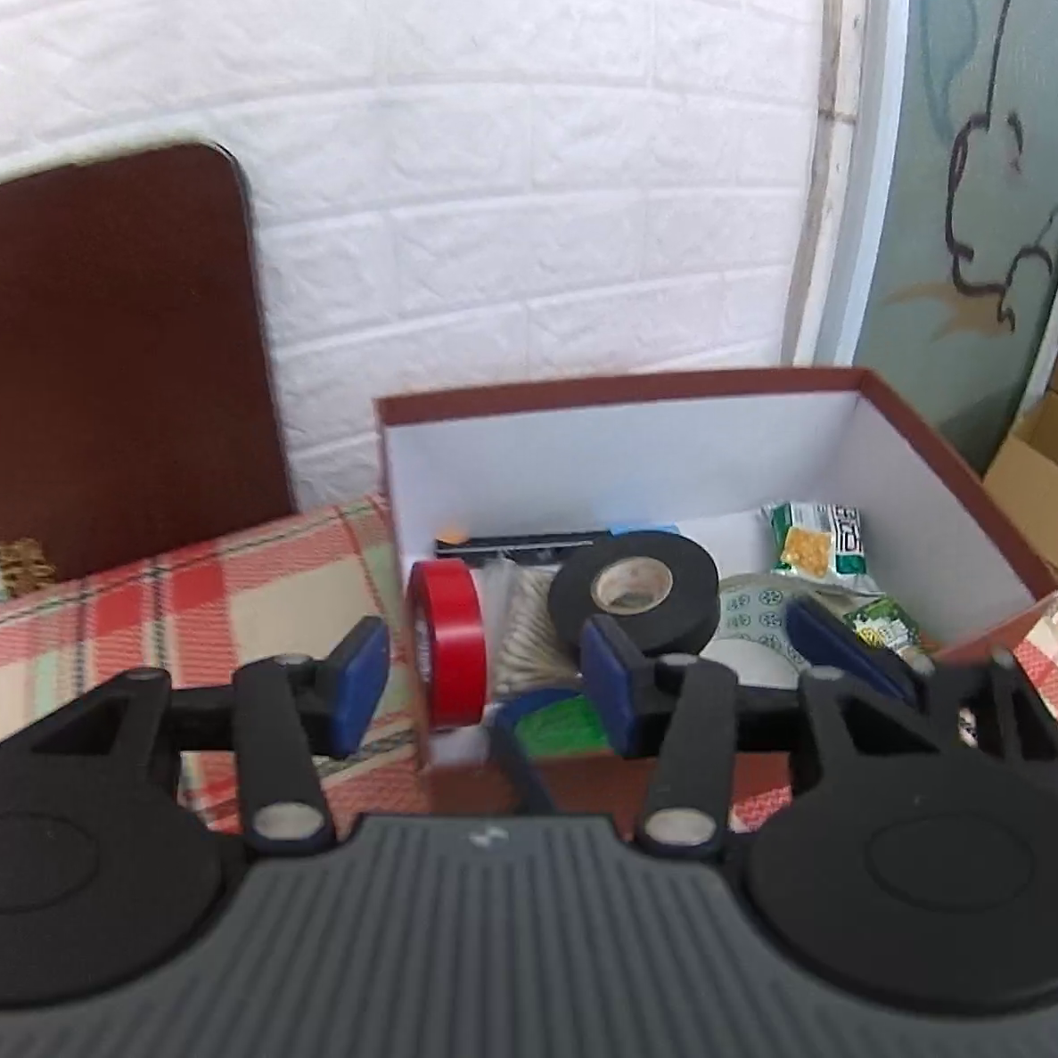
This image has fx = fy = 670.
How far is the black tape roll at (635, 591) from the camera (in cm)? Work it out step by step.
Real span ~ 7.7 cm
Edge pixels: (548, 593), (717, 593)
Span in the image = 717 - 548 = 169 px
Depth = focal length * real span / span in the image = 670 * 7.7 / 169 = 30.5 cm
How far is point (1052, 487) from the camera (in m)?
0.79
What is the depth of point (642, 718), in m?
0.10
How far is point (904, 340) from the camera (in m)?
0.70
